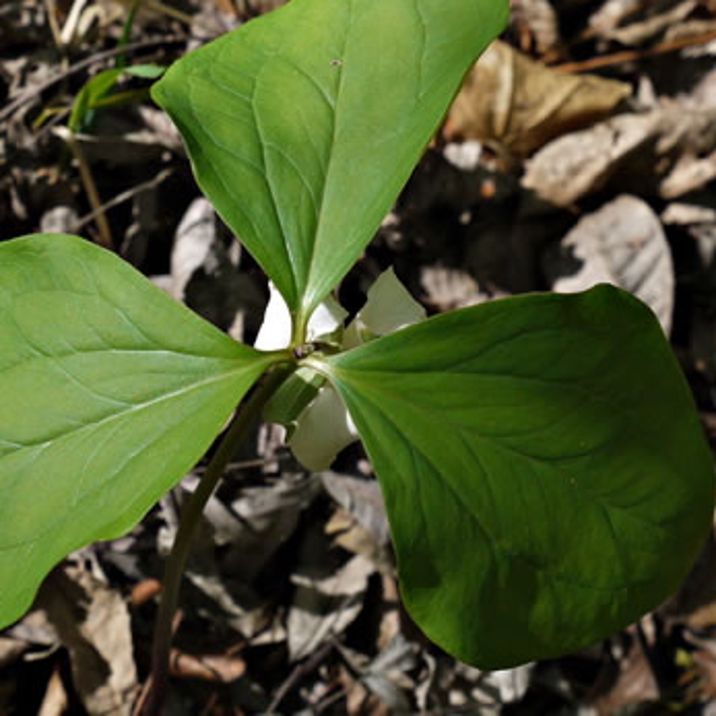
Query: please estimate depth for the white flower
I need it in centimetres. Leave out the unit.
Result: 29.4
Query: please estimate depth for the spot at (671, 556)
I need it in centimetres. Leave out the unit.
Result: 27.2
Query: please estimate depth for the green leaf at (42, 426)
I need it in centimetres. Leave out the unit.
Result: 27.6
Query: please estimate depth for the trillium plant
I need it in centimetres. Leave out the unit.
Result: 27.1
